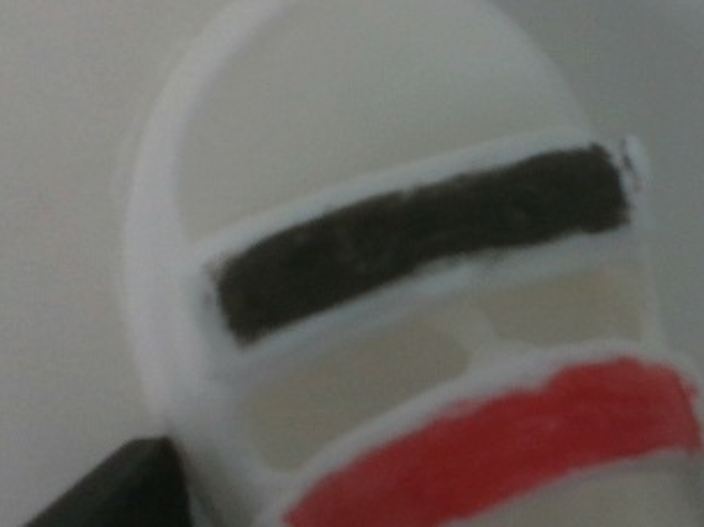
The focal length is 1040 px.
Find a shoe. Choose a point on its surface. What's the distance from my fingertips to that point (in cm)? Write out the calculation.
Where the fingertips would meet: pixel (515, 494), depth ≈ 11.9 cm
Shoe: pixel (426, 355), depth ≈ 10.0 cm
Ahead = object depth - fingertip depth = 10.0 - 11.9 = -1.9 cm
Right of the fingertips ≈ -0.9 cm
Down from the fingertips ≈ -1.8 cm
Total distance = √(ahead² + right² + down²) = √((-1.9)² + (-0.9)² + (-1.8)²) = 2.8 cm
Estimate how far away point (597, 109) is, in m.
0.13
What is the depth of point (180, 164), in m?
0.12
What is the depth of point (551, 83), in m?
0.13
